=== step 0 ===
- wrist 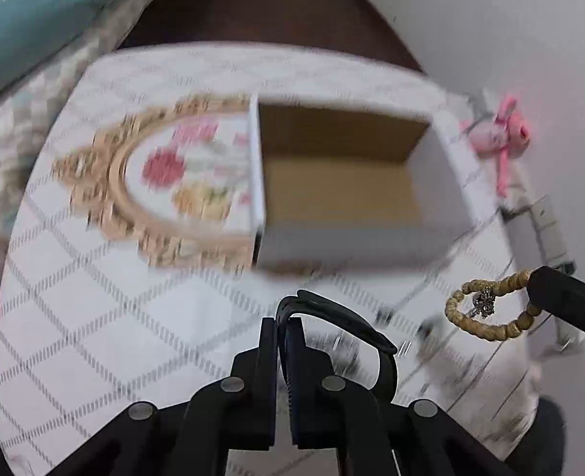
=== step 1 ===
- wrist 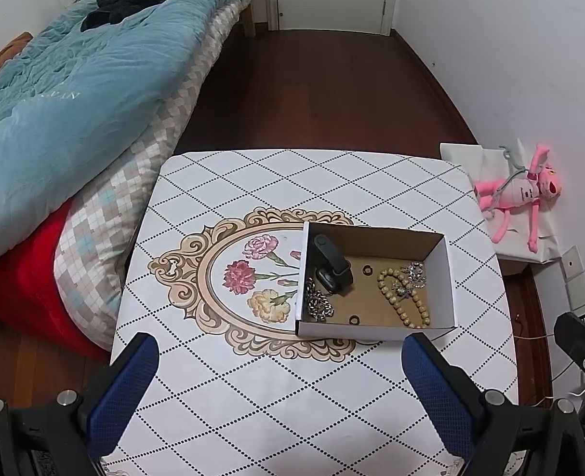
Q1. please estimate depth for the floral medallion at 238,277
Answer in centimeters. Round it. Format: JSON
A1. {"answer_cm": 38}

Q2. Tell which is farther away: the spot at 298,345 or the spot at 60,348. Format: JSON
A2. {"answer": "spot at 60,348"}

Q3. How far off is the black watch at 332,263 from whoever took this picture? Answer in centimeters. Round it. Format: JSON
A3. {"answer_cm": 33}

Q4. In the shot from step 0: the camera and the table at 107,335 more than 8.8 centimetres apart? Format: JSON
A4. {"answer": true}

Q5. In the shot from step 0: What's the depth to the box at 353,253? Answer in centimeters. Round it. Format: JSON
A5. {"answer_cm": 24}

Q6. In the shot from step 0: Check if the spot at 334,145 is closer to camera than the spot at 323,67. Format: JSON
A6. {"answer": true}

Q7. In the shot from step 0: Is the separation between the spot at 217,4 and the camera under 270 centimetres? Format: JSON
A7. {"answer": true}

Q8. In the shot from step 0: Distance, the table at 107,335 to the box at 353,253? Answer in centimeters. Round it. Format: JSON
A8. {"answer_cm": 21}

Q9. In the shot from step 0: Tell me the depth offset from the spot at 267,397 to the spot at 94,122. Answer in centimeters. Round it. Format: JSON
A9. {"answer_cm": 19}

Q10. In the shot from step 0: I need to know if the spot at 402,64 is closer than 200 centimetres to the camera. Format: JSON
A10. {"answer": true}

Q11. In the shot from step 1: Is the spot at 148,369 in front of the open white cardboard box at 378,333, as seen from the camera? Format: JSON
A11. {"answer": true}

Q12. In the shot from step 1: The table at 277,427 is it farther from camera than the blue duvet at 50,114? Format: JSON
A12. {"answer": false}

